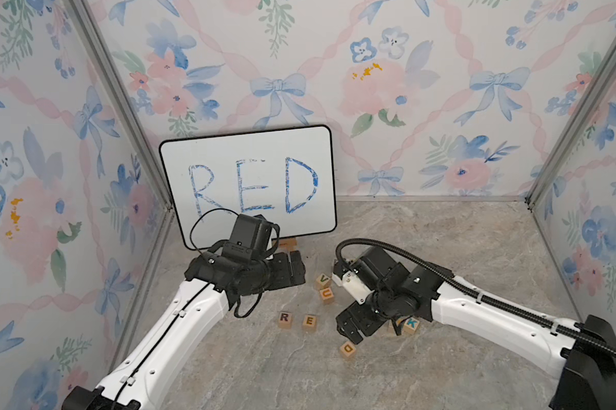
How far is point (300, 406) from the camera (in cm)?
84.0
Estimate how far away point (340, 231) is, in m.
1.15
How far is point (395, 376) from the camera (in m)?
0.88
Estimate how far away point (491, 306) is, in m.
0.52
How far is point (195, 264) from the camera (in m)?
0.55
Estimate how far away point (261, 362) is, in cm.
90.1
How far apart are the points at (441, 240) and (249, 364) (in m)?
0.64
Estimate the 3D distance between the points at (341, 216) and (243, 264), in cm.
66.1
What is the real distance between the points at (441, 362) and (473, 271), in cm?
29.3
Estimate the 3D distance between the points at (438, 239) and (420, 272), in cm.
57.5
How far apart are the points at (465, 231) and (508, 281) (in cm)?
19.4
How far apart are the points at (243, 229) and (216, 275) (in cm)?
9.7
